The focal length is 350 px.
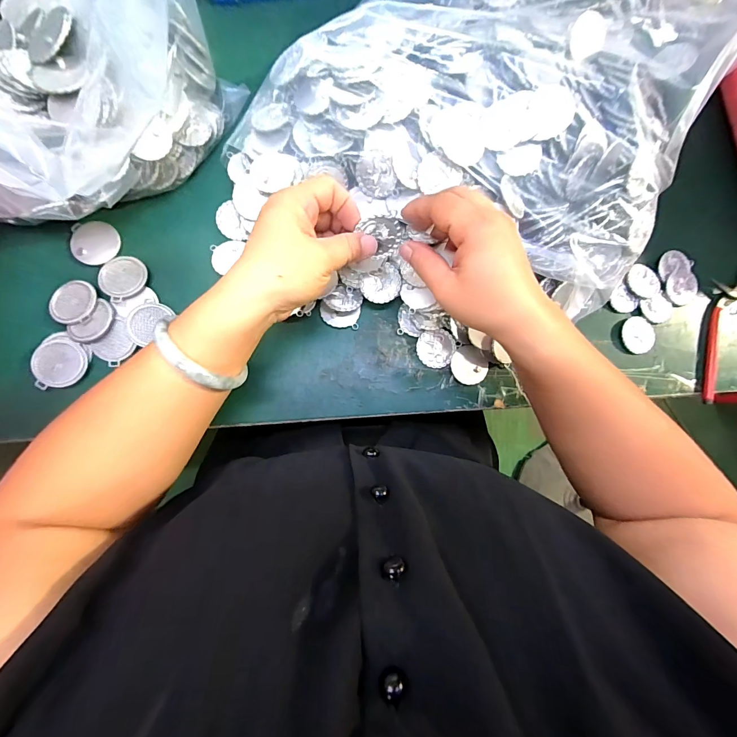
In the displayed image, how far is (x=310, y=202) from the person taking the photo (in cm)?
23.4

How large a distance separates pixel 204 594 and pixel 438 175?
12.84 inches

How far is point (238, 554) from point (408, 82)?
35.7 centimetres

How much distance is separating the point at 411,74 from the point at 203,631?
39.1 centimetres

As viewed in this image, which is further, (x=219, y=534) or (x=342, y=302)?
(x=342, y=302)

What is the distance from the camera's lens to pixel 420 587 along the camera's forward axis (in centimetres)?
15.1

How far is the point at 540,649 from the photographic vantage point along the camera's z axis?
0.146m

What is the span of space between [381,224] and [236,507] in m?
0.214

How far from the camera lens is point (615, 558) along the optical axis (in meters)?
0.187

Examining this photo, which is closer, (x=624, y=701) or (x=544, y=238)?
(x=624, y=701)

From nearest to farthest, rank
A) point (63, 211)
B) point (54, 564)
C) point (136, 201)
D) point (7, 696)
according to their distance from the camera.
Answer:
point (7, 696) → point (54, 564) → point (63, 211) → point (136, 201)

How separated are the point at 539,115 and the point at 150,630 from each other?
40.8 cm

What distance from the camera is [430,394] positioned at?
1.084ft

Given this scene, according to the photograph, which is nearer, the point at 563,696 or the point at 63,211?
the point at 563,696

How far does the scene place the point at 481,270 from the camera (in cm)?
21.7

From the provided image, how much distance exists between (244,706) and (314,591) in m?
0.044

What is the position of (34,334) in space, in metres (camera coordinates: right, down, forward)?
(-0.287, -0.029, 0.298)

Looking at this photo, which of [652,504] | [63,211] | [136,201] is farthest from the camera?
[136,201]

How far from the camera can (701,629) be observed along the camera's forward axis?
0.154 meters

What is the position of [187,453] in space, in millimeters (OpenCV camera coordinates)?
(-140, 66, 269)

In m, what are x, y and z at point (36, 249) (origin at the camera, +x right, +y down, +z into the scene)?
(-0.299, -0.108, 0.312)

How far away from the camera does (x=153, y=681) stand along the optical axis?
0.417 ft

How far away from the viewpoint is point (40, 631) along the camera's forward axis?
14.8cm
